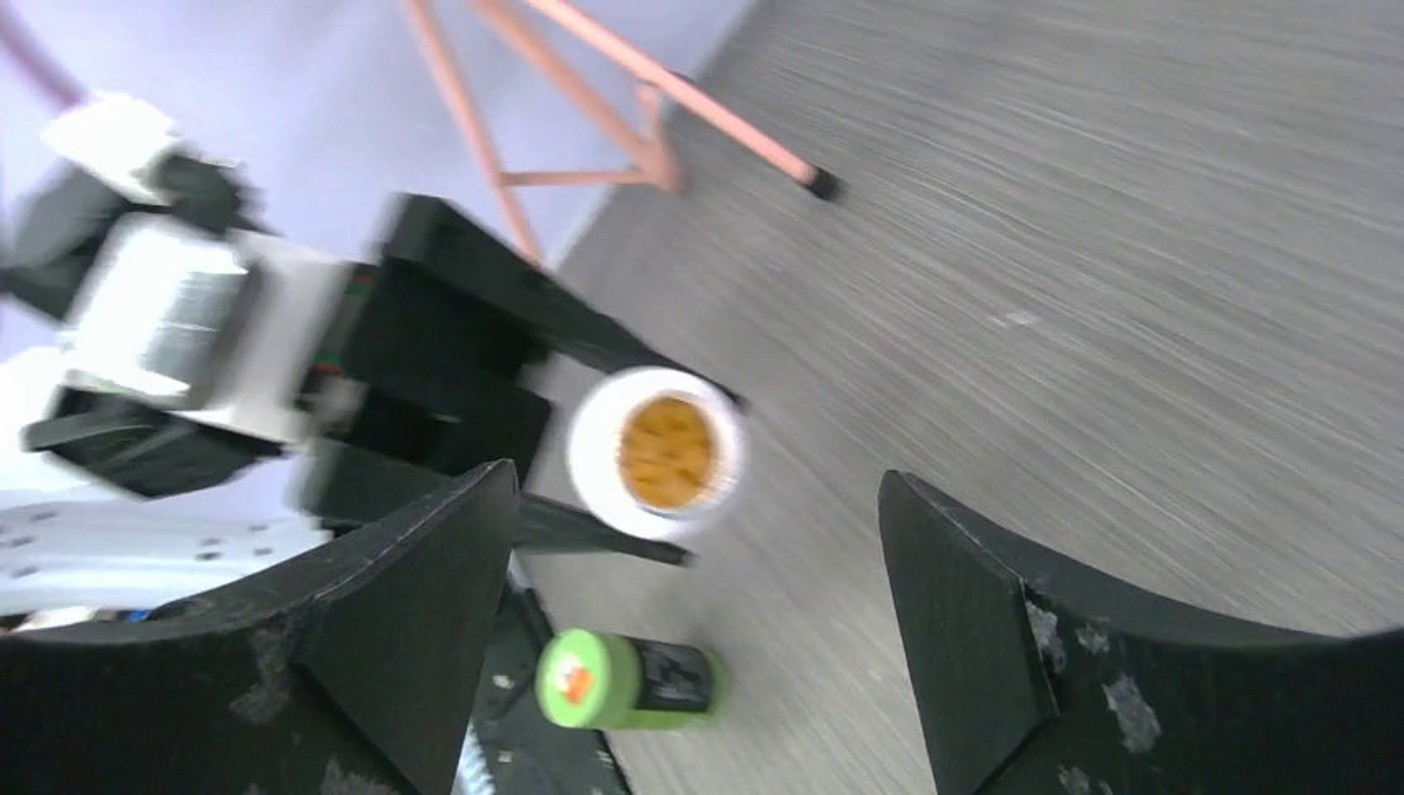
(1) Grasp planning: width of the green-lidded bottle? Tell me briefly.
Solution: 0.048 m, roughly.
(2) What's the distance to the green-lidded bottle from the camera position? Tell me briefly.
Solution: The depth is 0.370 m.
